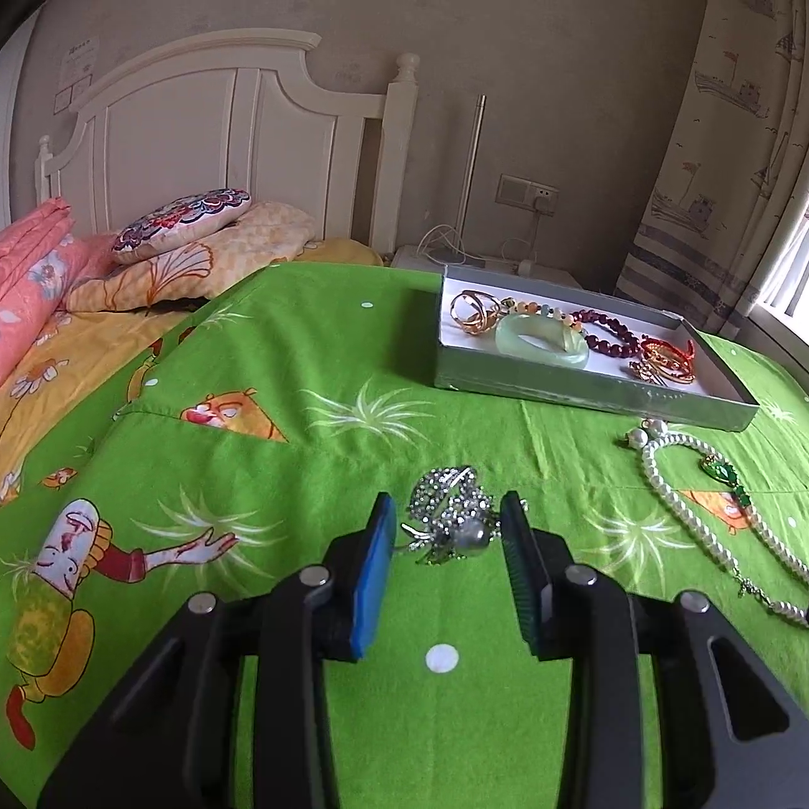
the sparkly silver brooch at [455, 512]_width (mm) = 26
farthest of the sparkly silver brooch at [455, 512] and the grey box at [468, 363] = grey box
